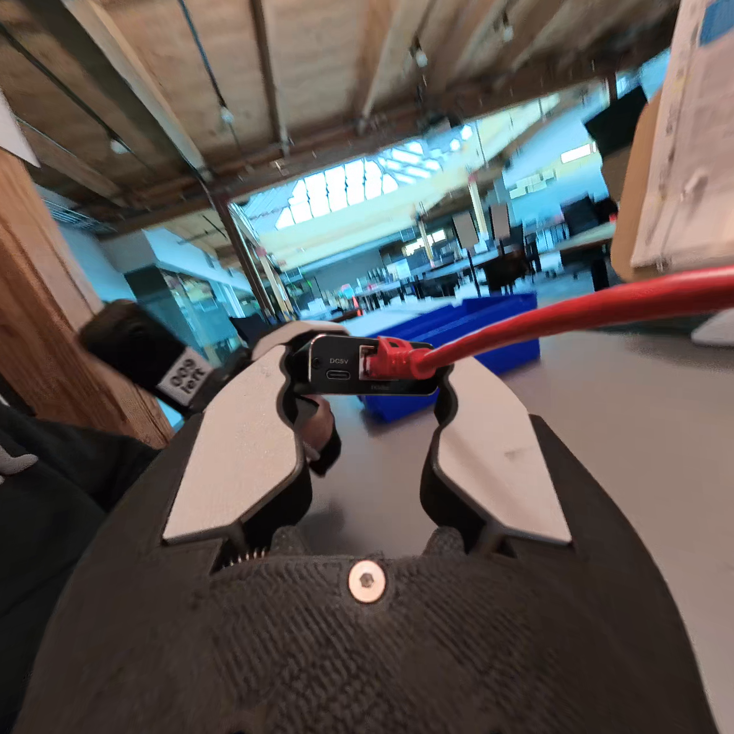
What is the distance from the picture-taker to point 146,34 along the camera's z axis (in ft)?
8.46

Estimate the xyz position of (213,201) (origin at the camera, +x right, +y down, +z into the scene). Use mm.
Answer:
(-2357, -2545, 4741)

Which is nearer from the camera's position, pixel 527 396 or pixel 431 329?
pixel 527 396

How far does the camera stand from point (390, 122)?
4.94 m

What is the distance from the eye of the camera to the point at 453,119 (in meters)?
4.62

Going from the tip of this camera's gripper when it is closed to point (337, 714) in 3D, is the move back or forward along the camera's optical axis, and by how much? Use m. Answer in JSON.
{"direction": "back", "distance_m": 0.107}

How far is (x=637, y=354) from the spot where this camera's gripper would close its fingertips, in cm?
41.6

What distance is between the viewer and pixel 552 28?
4.32 metres

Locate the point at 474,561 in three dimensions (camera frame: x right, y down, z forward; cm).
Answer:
(1.8, 3.3, 5.3)

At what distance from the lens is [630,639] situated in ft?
0.15

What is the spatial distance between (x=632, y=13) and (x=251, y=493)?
7.92m

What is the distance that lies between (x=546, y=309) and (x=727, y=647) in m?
0.19

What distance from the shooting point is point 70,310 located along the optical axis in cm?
69.1

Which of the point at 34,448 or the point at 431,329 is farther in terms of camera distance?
the point at 431,329

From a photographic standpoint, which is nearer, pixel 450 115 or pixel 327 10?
pixel 327 10

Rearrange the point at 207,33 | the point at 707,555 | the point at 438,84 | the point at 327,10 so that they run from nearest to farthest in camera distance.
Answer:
1. the point at 707,555
2. the point at 207,33
3. the point at 327,10
4. the point at 438,84

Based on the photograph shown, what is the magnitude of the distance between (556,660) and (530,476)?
35mm

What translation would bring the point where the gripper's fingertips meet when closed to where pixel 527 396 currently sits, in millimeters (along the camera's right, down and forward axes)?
(200, 44, 238)

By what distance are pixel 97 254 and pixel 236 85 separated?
2.97 metres

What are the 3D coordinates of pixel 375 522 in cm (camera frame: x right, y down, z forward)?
(0.8, 13.6, 27.0)

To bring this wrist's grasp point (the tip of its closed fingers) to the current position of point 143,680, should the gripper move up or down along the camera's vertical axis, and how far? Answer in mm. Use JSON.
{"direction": "down", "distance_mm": 49}

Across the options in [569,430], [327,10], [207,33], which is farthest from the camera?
[327,10]

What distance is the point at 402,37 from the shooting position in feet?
11.93

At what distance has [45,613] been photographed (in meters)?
0.20

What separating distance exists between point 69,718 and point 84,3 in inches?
140.14

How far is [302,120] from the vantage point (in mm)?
4491

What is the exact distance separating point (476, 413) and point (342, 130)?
607.8 centimetres
